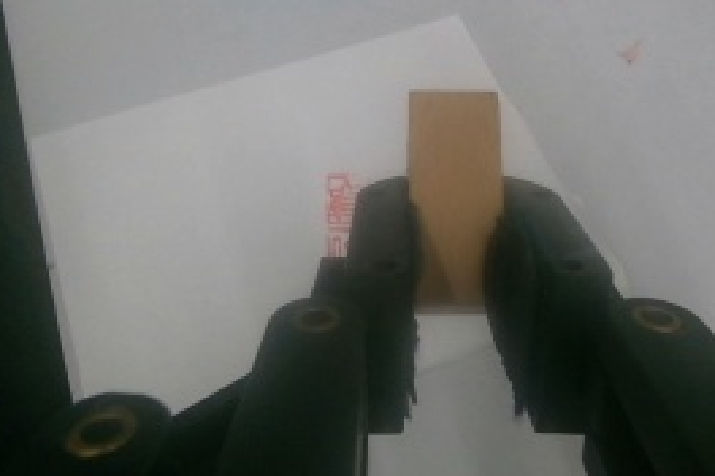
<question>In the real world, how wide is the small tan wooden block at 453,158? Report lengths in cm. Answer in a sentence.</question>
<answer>The small tan wooden block at 453,158 is roughly 1.5 centimeters across.</answer>
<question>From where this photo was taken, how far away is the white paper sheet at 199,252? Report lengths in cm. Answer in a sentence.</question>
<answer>The white paper sheet at 199,252 has a depth from the camera of 16.8 centimeters.</answer>
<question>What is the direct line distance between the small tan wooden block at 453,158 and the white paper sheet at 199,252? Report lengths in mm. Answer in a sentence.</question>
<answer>The straight-line distance between the small tan wooden block at 453,158 and the white paper sheet at 199,252 is 99 millimeters.</answer>
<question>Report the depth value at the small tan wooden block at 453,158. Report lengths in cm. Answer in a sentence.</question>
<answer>The small tan wooden block at 453,158 is at a depth of 9.8 centimeters.</answer>
